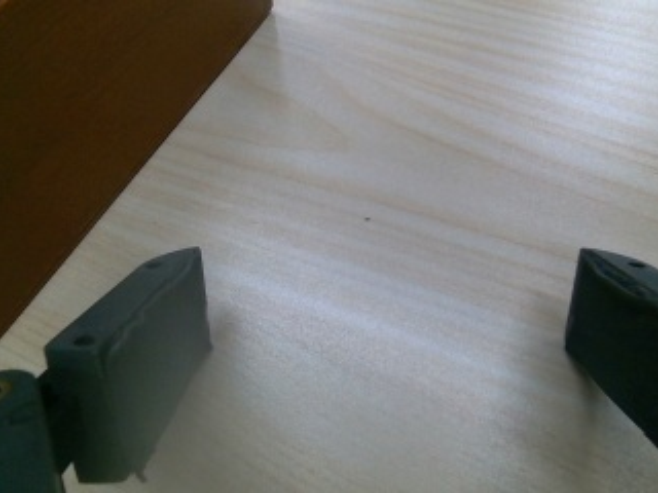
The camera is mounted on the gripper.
How much is the distance from pixel 377,362 to pixel 498,114, in mm?
Best guess: 82 millimeters.

How much is the distance from pixel 502,436 to pixel 42,48, in mm?
Best guess: 124 millimeters.

How much is the distance from pixel 428,206 to pixel 570,40, in mm?
Best guess: 83 millimeters.

Report the depth value at pixel 428,206. Answer in mm.
Pixel 428,206 sits about 116 millimeters away.

Which of these two is further from the camera: pixel 387,259, pixel 570,40?
Probably pixel 570,40.

how far away is pixel 42,48 from the camera in this shot
Answer in mm.
About 95 millimeters.

